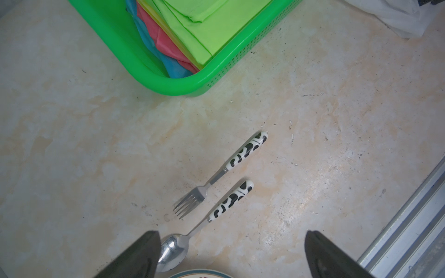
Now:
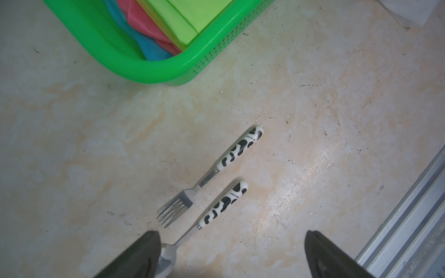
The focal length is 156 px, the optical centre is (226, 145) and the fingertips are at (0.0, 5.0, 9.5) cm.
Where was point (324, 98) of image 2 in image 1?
[325, 106]
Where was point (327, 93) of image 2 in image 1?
[328, 102]
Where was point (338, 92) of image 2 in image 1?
[338, 101]
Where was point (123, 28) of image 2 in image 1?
[152, 51]
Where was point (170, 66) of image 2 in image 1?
[188, 82]
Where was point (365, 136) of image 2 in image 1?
[366, 142]
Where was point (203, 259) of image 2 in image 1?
[212, 250]
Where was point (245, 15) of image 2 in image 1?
[252, 38]
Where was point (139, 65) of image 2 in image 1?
[166, 82]
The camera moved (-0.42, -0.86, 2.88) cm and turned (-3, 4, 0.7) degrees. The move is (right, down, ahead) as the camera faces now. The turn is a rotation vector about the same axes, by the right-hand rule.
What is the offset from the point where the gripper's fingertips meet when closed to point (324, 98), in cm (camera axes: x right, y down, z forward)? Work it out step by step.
Same point in image 1: (325, 106)
Lens distortion: small
With the camera's turn undone = (325, 106) rotated by (3, -4, -0.7) degrees = (311, 98)
Shift in x = 311 - 324 = -13 px
Pixels from centre = 311 - 226 = 85 px
Depth = (focal length * move right - pixels from centre * move ahead) / shift = (156 * (-0.42) - 85 * 2.88) / (-13) = (-65.52 - 244.8) / (-13) = -310.32 / (-13) = 23.9 cm
Right of the camera: about 15.2 cm
Down from the camera: about -6.8 cm
From the fingertips = (right, down, depth) - fingertips = (15.2, -6.8, 23.9) - (0.0, 5.0, 9.5) = (15.2, -11.8, 14.4) cm
If I closed now, would that point be between the fingertips? no
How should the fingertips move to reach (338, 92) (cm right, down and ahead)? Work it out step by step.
Same point in image 1: (338, 101)
Lens distortion: small
With the camera's turn undone = (338, 101) rotated by (3, -4, -0.7) degrees = (323, 93)
Shift in x = 323 - 338 = -15 px
Pixels from centre = 323 - 226 = 97 px
Depth = (focal length * move right - pixels from centre * move ahead) / shift = (156 * (-0.42) - 97 * 2.88) / (-15) = (-65.52 - 279.36) / (-15) = -344.88 / (-15) = 23.0 cm
Right of the camera: about 16.6 cm
Down from the camera: about -7.3 cm
From the fingertips = (right, down, depth) - fingertips = (16.6, -7.3, 23.0) - (0.0, 5.0, 9.5) = (16.6, -12.3, 13.5) cm
If I closed now, would that point be between the fingertips? no
